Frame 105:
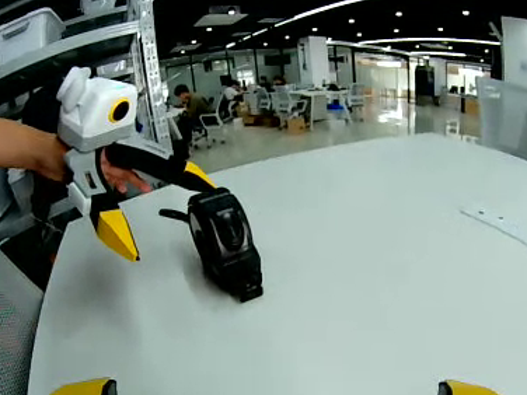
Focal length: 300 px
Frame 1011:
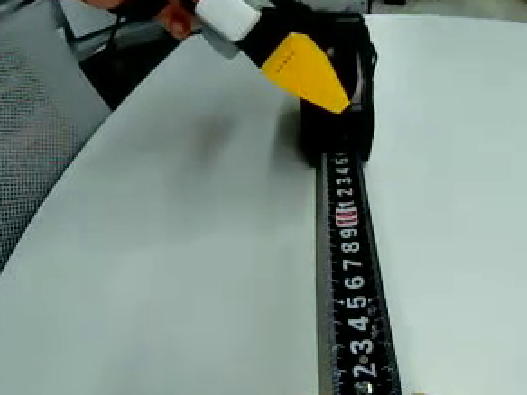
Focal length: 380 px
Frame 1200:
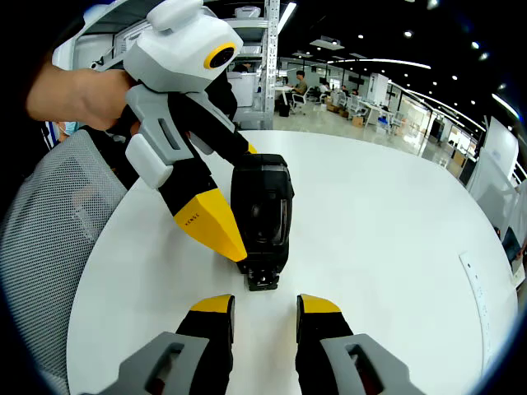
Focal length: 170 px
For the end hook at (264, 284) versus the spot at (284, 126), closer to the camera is the end hook at (264, 284).
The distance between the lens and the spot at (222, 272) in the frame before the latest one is 18.1 centimetres.
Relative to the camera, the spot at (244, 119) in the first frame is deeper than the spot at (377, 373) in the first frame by 538.7 centimetres.
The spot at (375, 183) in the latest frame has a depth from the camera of 28.7 centimetres.
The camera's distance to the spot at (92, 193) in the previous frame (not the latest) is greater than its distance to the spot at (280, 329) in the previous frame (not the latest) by 11.3 centimetres.
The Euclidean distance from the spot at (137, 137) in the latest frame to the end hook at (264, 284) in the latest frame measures 13.6 centimetres.
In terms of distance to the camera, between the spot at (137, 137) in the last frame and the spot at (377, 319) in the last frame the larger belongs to the spot at (377, 319) in the last frame.
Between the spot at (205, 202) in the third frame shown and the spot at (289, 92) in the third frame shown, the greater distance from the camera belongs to the spot at (289, 92) in the third frame shown.
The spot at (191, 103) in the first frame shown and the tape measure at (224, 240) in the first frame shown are 502.9 centimetres apart.
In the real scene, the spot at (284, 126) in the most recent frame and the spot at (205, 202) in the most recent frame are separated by 325.0 centimetres, point to point.
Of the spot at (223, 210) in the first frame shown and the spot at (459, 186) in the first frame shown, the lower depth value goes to the spot at (223, 210) in the first frame shown.
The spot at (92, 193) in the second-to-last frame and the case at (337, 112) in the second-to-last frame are 18.3 centimetres apart.
